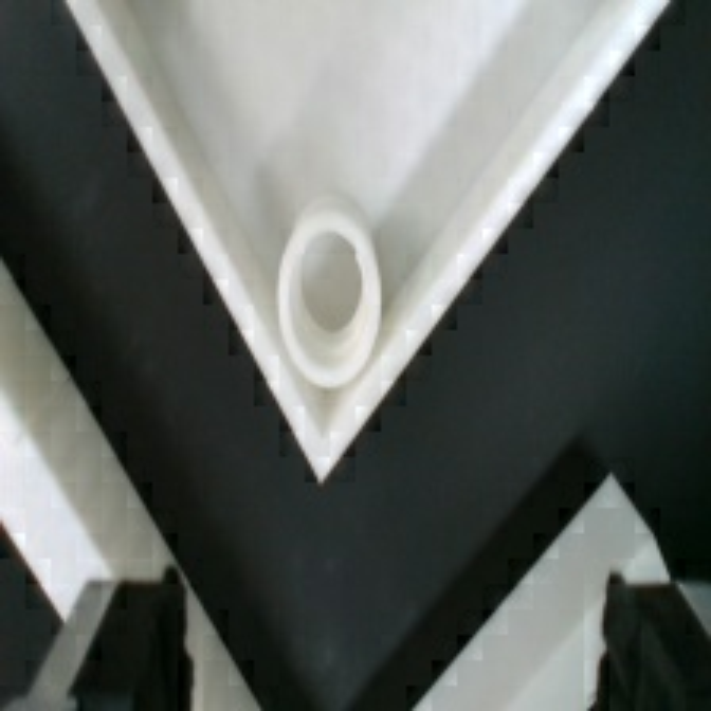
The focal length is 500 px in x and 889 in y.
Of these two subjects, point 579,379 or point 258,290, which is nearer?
point 258,290

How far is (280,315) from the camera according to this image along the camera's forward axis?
154 mm

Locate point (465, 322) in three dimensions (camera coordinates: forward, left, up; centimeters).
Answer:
(18.6, -3.9, 0.6)

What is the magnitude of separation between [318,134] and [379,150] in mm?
21

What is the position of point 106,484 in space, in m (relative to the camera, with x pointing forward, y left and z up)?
(0.177, 0.089, -0.026)

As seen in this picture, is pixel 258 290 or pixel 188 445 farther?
pixel 188 445

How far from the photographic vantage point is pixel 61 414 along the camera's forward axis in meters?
0.174

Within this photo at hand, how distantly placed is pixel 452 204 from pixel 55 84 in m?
0.136

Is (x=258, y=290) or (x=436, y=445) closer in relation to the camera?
(x=258, y=290)

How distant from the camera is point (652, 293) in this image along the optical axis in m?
0.189

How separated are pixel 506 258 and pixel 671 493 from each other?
87 millimetres

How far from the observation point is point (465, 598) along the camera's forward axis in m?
0.203

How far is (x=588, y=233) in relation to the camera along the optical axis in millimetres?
185

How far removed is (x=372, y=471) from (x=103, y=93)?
120mm

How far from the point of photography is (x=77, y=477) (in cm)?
17.0

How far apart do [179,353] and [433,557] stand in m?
0.107

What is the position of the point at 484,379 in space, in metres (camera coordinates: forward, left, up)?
(0.191, -0.047, -0.006)

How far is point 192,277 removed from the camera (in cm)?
17.9

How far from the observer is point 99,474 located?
6.93 inches

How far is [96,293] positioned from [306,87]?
85 mm

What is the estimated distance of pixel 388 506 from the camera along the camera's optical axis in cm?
19.6
